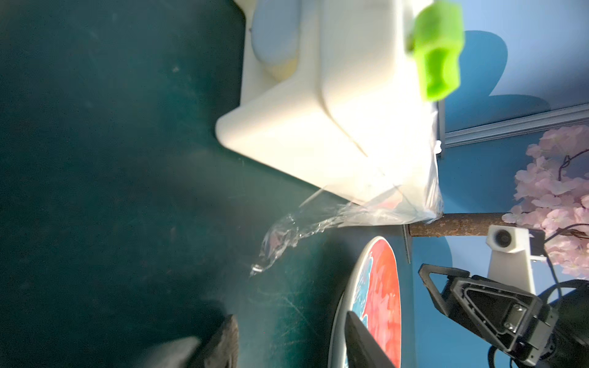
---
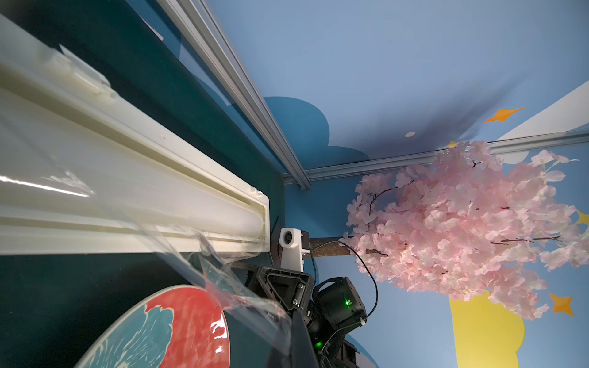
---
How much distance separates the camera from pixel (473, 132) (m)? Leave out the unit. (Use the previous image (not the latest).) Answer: 0.577
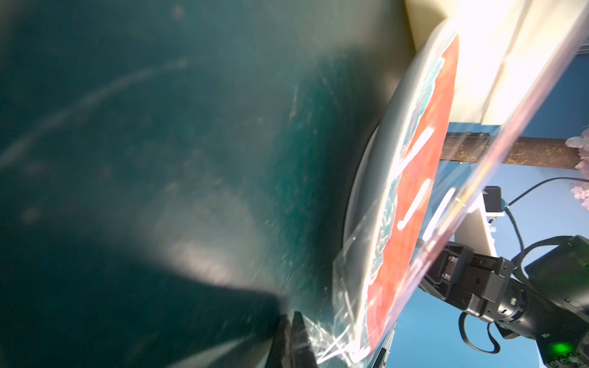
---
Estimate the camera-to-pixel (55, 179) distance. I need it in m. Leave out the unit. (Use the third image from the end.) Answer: 0.055
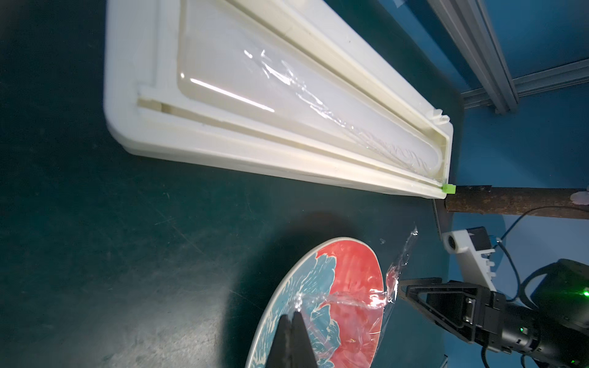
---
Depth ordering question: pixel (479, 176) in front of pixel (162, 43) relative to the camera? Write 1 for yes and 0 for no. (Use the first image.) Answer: 0
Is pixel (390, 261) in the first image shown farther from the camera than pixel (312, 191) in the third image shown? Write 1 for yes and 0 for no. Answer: 1
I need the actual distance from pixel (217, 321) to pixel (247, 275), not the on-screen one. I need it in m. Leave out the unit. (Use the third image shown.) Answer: 0.015
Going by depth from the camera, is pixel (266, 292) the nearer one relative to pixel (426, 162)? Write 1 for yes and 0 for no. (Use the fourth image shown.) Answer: 1
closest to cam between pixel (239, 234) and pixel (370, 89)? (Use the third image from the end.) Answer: pixel (239, 234)
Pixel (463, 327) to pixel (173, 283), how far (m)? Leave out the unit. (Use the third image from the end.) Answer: 0.758
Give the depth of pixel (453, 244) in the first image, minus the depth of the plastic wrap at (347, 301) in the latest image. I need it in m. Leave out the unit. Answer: 0.353
